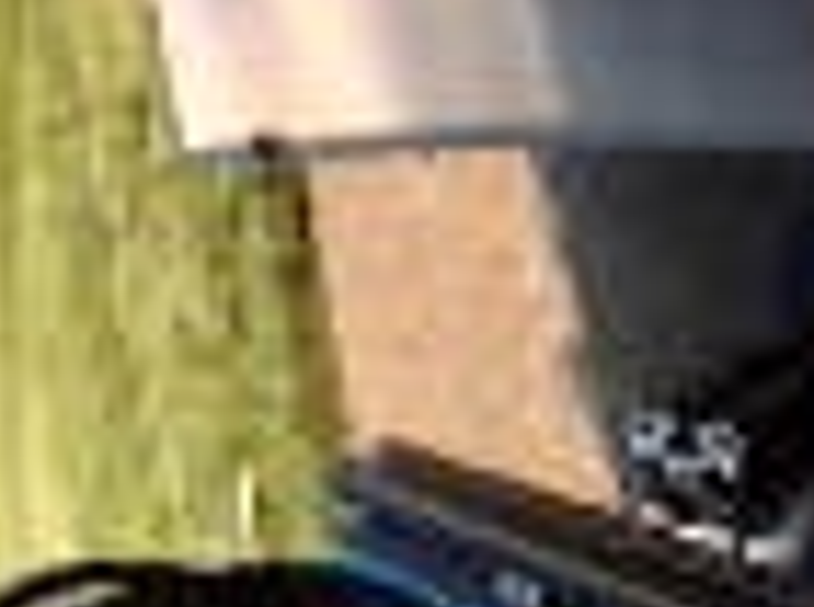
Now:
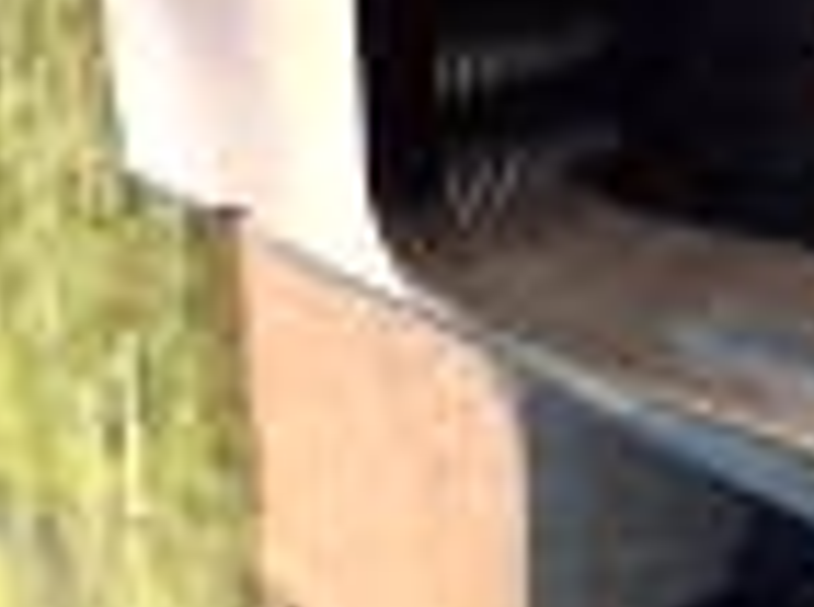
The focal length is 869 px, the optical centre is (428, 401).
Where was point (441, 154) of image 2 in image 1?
out of view
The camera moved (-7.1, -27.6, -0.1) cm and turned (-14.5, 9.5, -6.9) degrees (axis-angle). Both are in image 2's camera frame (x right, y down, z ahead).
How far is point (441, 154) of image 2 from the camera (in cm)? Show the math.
Same point in image 1: out of view, so can't triangulate
Estimated depth ≈ 28.4 cm
